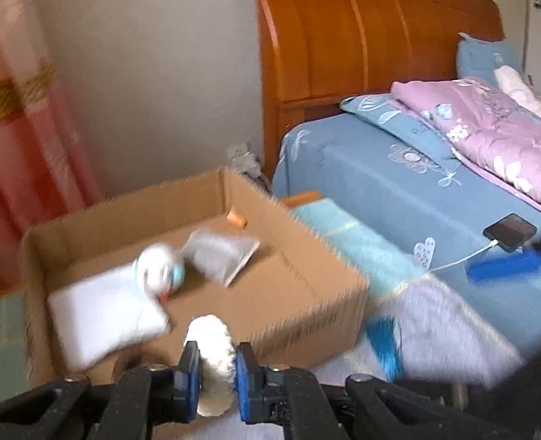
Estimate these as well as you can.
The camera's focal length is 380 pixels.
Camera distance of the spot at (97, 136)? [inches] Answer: Approx. 39 inches
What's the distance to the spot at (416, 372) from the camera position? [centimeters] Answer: Approx. 29 centimeters
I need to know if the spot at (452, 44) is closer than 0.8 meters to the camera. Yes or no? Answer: No
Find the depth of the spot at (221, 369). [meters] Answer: Approx. 0.13 meters
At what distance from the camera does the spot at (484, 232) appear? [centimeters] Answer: Approx. 67 centimeters
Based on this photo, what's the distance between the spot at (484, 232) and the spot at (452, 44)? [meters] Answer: Approx. 1.18 meters
